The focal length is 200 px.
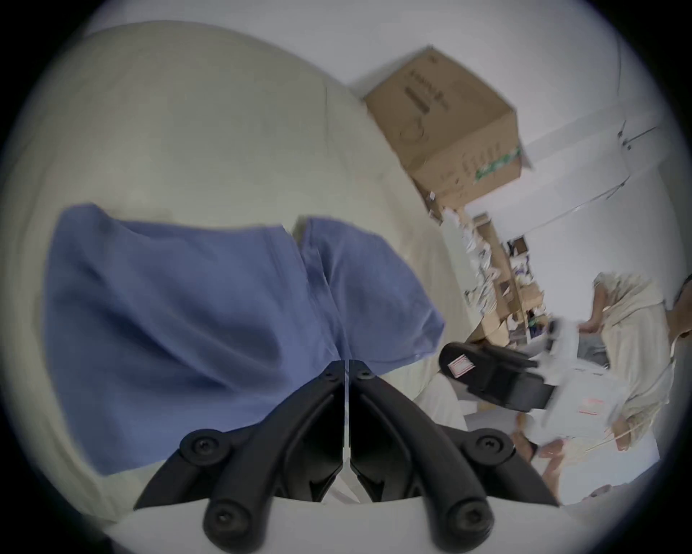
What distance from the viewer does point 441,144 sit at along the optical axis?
0.567 meters

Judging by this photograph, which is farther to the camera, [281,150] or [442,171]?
[442,171]

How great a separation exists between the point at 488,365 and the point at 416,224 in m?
0.433

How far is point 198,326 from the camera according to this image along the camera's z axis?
0.398ft

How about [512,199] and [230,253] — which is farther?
[512,199]

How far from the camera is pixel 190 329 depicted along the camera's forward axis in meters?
0.115

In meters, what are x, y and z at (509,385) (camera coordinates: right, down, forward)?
(0.147, 0.097, 0.129)

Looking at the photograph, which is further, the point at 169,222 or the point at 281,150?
the point at 281,150

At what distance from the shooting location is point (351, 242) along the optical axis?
0.835 feet

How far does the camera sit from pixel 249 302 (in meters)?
0.151

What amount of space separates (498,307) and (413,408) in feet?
5.134

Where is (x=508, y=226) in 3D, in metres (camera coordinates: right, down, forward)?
(2.152, -0.687, 2.119)

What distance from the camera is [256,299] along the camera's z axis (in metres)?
0.155

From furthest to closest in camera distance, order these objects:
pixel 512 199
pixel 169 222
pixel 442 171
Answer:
pixel 512 199 → pixel 442 171 → pixel 169 222

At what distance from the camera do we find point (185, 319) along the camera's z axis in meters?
0.115

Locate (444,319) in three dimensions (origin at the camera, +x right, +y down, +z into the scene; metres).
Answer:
(0.235, 0.098, 0.448)

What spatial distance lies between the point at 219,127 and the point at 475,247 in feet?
2.879

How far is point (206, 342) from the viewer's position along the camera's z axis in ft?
0.394

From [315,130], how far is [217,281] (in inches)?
13.61

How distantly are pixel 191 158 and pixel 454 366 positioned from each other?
340mm

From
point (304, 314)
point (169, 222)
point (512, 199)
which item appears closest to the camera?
point (169, 222)

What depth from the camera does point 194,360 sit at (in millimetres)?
109

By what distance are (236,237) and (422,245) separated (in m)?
0.439
